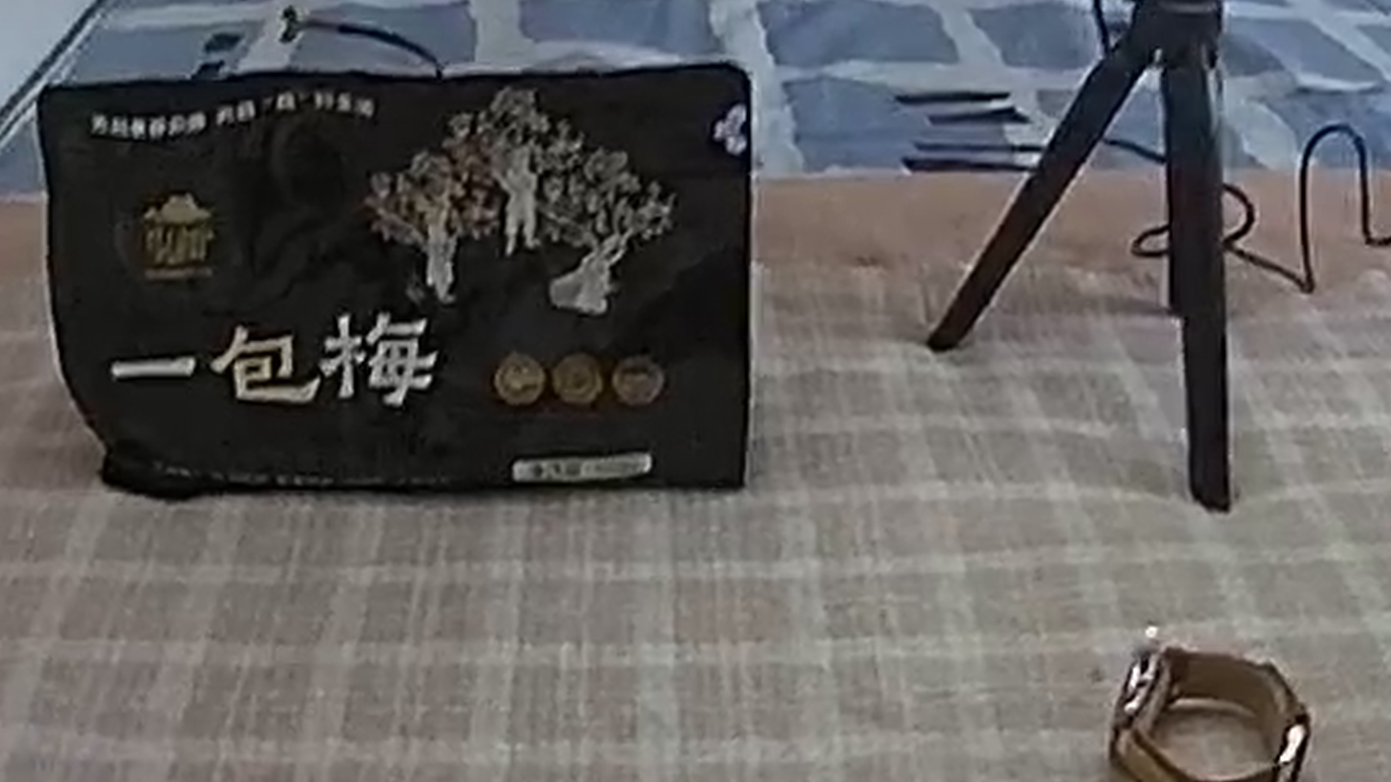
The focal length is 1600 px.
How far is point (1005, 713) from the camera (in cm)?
46.0
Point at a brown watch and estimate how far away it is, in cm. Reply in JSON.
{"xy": [1162, 680], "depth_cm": 44.9}
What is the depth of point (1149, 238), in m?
0.71
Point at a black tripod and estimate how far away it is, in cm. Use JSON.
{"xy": [1175, 29], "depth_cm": 52.4}
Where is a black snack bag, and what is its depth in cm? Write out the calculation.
Position in the image: (316, 274)
Endpoints: (52, 285), (749, 275)
Span in pixels = sqrt((749 - 52)**2 + (285 - 275)**2) = 697 px
Real span ~ 23.5 cm
Distance = focal length * real span / span in pixels = 1600 * 23.5 / 697 = 53.9 cm
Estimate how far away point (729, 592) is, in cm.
50.6
